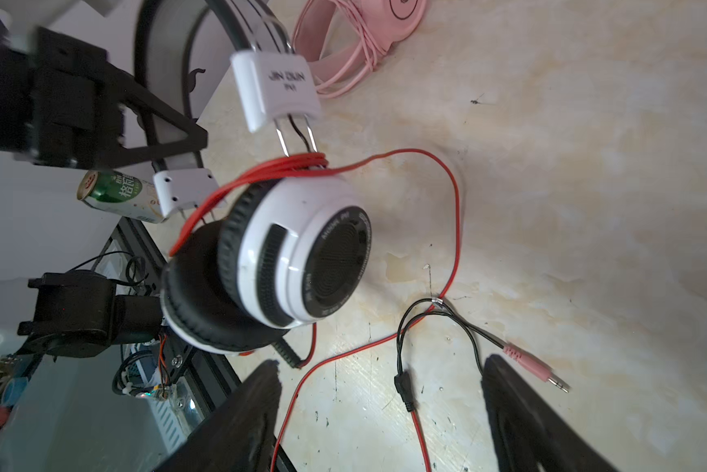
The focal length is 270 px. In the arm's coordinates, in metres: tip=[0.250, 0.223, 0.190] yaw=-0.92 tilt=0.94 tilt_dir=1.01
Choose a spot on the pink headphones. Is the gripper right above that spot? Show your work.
Pink headphones: at (381, 8)
Where the gripper would land: (463, 348)
Gap right in the image: about -0.039 m
Gap up in the image: about 0.341 m
Image right, in the arm's axes = (cos(yaw), sin(yaw)) = (cos(-0.92), sin(-0.92)) = (0.606, -0.796)
Image up, in the arm's axes = (-sin(yaw), cos(yaw)) = (0.796, 0.606)
Move = gap right * image right + gap up * image up = -0.039 * (0.606, -0.796) + 0.341 * (0.796, 0.606) = (0.248, 0.238) m
New position = tip + move = (0.250, 0.223) + (0.248, 0.238) = (0.498, 0.461) m
Length of the move = sqrt(0.248^2 + 0.238^2) = 0.344 m
Lined up (within 0.02 m)? 0.344 >= 0.02, so no
